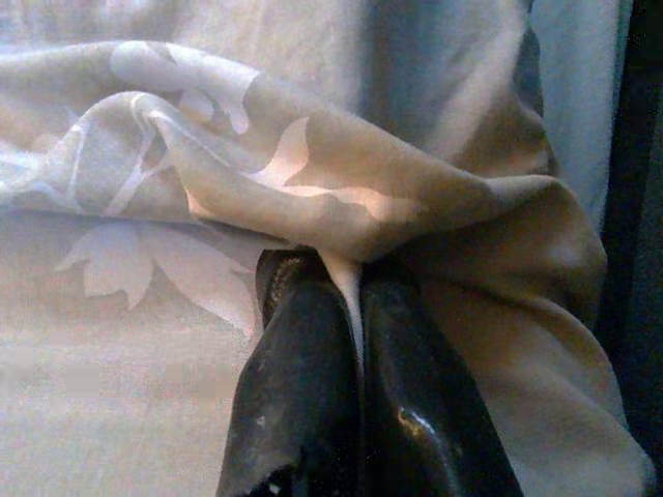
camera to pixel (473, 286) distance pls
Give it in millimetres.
Somewhere near 99 millimetres.

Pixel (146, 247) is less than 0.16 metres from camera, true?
yes

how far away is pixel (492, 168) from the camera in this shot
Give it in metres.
Pixel (492, 168) sits about 0.099 metres away.

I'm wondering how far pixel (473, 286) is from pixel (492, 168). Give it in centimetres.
Approximately 2.9 centimetres.

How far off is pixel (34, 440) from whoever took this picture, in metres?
It's roughly 0.102 metres from the lens.

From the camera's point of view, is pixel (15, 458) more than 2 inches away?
yes

